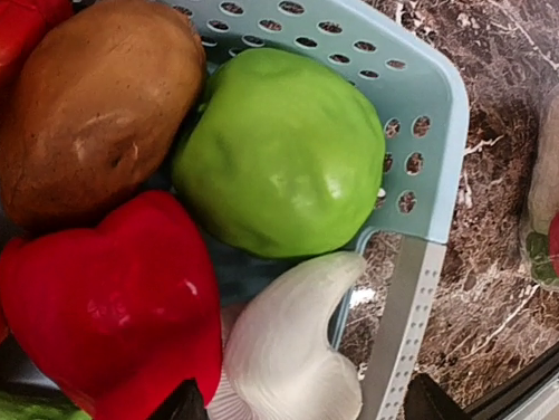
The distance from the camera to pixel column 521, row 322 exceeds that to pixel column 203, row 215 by 19.4 centimeters.
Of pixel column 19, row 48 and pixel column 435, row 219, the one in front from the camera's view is pixel column 19, row 48.
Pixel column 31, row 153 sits 8.7 centimeters from the camera.
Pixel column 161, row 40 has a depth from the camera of 9.8 centimeters.
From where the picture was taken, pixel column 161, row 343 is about 10.2 centimeters away.
